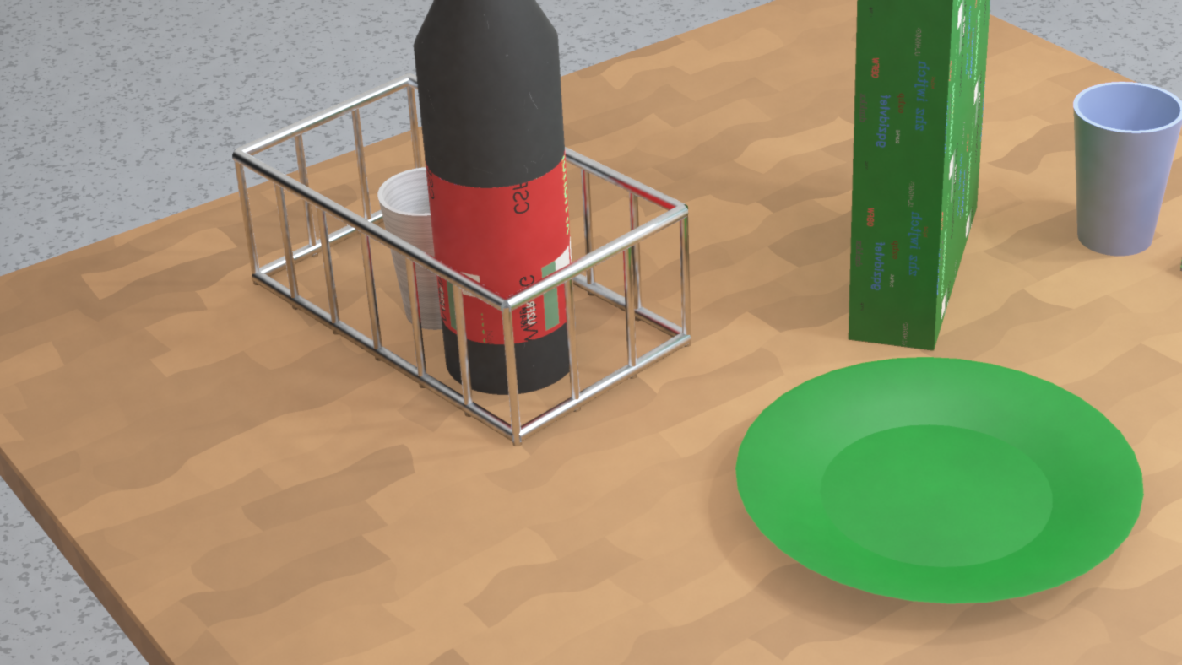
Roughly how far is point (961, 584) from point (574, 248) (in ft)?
1.489

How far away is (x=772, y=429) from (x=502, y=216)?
0.212 metres

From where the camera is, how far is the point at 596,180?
5.251ft

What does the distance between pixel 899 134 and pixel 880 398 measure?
16.6cm

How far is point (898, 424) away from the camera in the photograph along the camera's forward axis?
131.6cm

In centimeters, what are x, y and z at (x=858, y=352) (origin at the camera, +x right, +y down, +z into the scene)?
(17.7, 1.3, 139.3)

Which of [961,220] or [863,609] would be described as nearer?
[863,609]

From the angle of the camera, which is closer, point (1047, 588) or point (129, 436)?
point (1047, 588)

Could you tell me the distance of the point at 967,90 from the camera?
1.381 m

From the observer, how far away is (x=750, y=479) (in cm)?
125.4

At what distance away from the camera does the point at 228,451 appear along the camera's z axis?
1333 mm

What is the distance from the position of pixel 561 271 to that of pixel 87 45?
2.475m

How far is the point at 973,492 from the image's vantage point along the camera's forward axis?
1258 millimetres

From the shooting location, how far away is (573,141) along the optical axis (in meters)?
1.653

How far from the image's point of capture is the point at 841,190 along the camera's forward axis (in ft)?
5.154

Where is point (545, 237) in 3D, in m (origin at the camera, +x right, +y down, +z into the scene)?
(-0.028, -0.059, 1.318)

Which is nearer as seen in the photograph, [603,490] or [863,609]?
[863,609]

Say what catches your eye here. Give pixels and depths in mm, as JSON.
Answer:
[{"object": "cup", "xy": [1123, 163], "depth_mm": 1427}]
